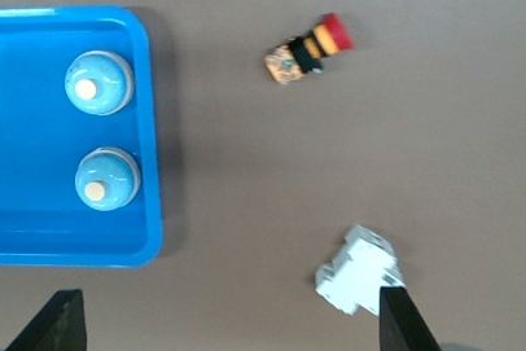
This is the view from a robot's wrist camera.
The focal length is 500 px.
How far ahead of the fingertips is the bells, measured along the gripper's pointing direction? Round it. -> Roughly 31 centimetres
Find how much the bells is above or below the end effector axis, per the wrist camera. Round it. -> 5 centimetres up
